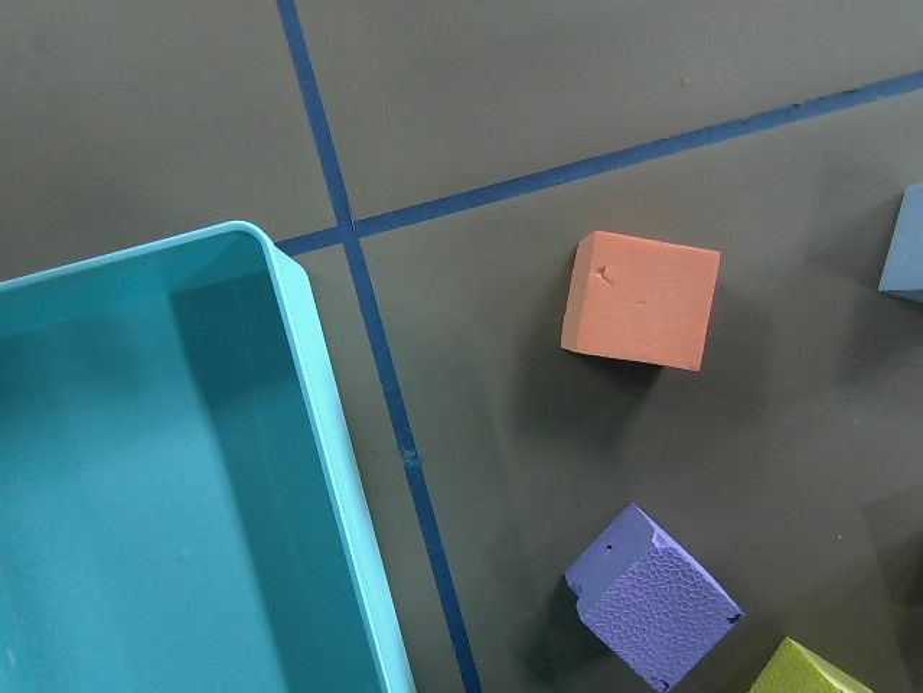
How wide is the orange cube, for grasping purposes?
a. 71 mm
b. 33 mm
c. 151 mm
a.
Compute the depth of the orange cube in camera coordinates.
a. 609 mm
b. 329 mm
b.
